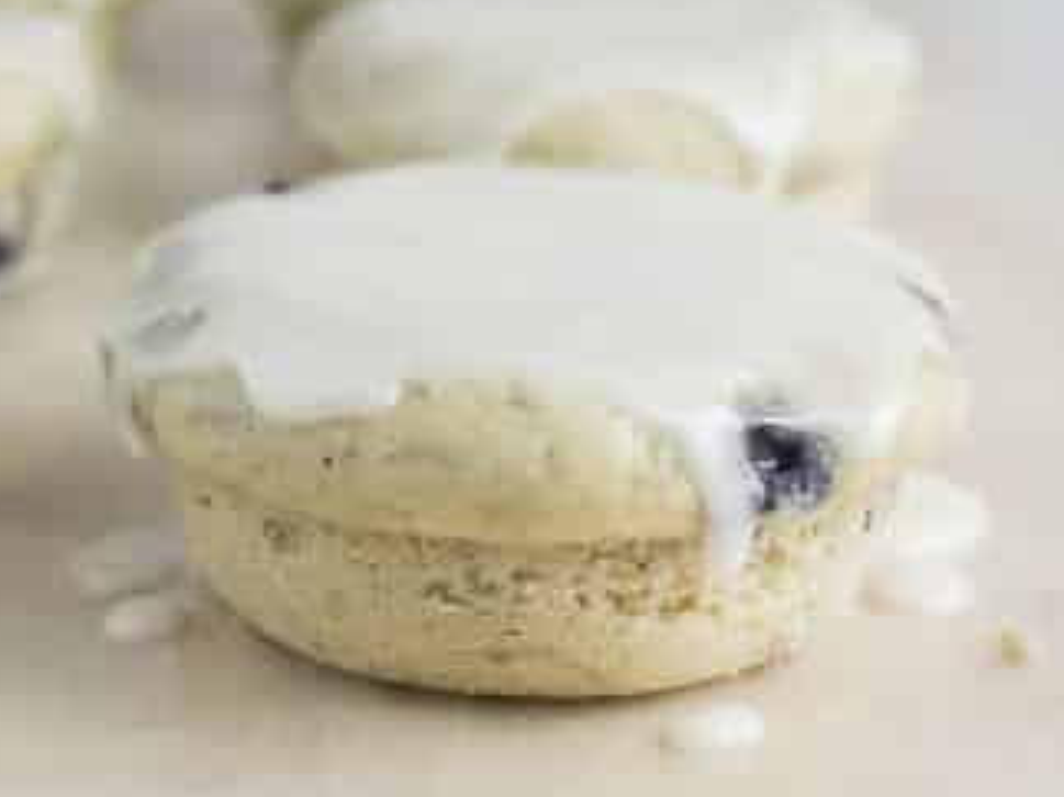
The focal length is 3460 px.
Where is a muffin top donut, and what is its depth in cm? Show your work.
Location: (535, 357)
Opposite edges: (113, 344), (956, 377)
Size in the image = √((956 - 113)² + (377 - 344)²) = 844 px
Physical size ≈ 8.0 cm
Depth = focal length · physical size / size in the image = 3460 · 8.0 / 844 = 32.8 cm
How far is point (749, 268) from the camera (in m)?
0.343
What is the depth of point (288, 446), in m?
0.323
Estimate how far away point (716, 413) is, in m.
0.317
